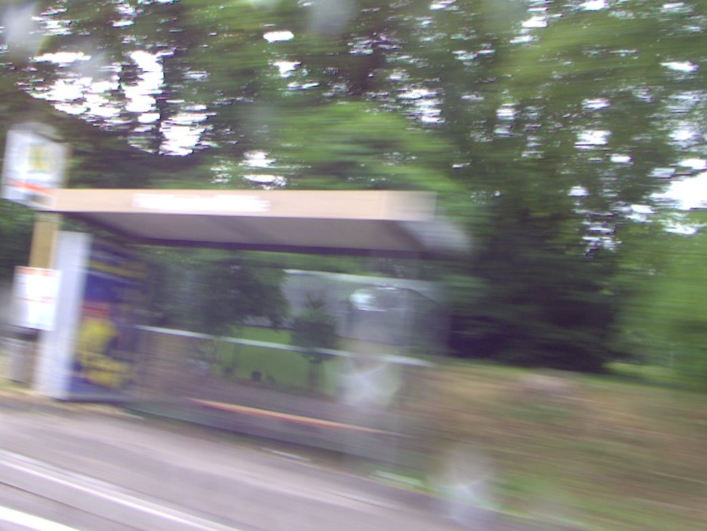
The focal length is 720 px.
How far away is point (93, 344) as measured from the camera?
8.21 m

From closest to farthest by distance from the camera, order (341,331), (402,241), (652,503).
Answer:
(402,241) < (652,503) < (341,331)

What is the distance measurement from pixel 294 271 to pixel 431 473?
128 inches

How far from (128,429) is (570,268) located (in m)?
11.3

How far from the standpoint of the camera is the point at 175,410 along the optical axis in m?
9.04

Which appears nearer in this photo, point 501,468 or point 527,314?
point 501,468

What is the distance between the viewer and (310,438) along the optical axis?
328 inches

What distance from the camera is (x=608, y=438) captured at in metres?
8.23

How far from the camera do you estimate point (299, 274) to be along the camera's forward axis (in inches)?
378

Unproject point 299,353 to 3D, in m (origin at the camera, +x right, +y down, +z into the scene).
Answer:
(-0.70, 1.07, 9.03)

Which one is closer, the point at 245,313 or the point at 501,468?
the point at 501,468

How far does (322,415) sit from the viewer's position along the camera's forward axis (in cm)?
890

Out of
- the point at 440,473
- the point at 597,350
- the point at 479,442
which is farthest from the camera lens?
the point at 597,350

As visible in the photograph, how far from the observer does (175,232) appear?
8395 mm

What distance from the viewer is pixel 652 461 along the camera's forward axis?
7.83 metres

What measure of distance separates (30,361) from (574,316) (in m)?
15.3

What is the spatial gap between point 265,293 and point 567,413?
12.6 feet

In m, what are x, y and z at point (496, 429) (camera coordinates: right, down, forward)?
(1.61, 1.81, 8.52)

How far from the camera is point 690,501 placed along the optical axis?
723cm

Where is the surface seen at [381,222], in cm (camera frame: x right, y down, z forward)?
(23, -36, 644)

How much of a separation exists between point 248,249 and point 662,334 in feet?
14.5

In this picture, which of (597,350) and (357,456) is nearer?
(357,456)

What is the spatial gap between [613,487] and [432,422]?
2.03 meters
